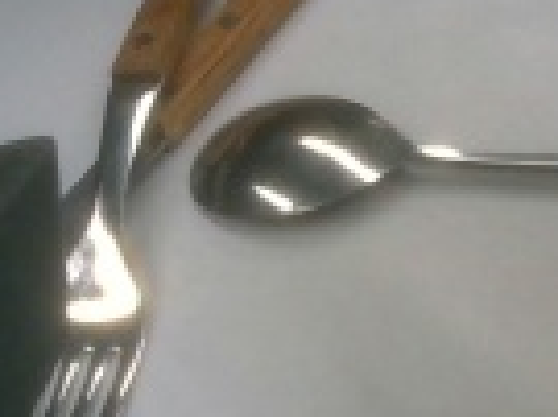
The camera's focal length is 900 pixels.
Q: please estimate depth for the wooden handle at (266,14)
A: About 23.5 cm.
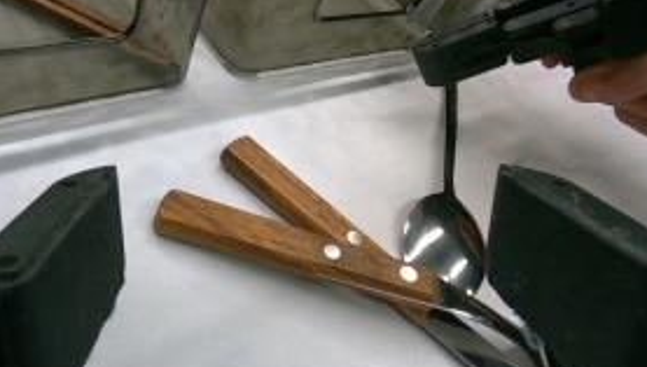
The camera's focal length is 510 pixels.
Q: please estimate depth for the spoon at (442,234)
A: About 21.9 cm.
